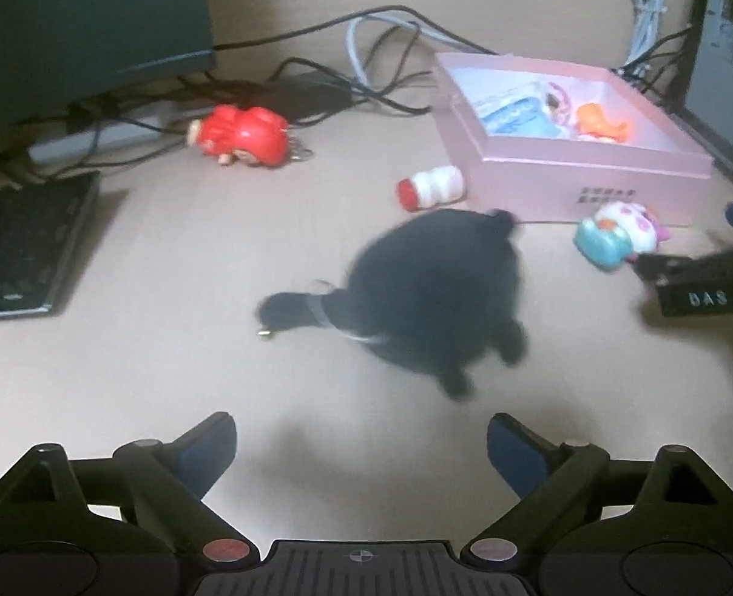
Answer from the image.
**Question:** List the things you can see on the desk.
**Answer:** There is a dark turtle-shaped object, a red figurine, a small white and red item, a small white, pink and teal toy, an open pink box, cables and some black electronics.

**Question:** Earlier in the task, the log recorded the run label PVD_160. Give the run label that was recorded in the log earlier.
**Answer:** The run label recorded earlier was PVD_160.

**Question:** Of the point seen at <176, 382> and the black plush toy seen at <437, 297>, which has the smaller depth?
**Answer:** point seen at <176, 382>

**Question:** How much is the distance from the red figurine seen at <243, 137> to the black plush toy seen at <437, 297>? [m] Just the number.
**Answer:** 0.200

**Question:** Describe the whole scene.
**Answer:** A pale desktop holds a dark turtle-shaped object with a light band around its neck and a small gold-coloured piece near its head. Behind it are a red figurine, a small white and red item, and an open pink box with colourful things inside, while cables run along the back. Parts of black electronics show at the sides, and the two sides of a black gripper are visible at the bottom.

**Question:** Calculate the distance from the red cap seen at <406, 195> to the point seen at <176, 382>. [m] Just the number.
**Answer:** 0.184

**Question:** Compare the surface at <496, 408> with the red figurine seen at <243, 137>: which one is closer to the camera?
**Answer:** surface at <496, 408>

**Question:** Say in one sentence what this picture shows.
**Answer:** A robot gripper's view of a desk shows a dark turtle-shaped object in the middle, with small toys, an open pink box and cables around it.

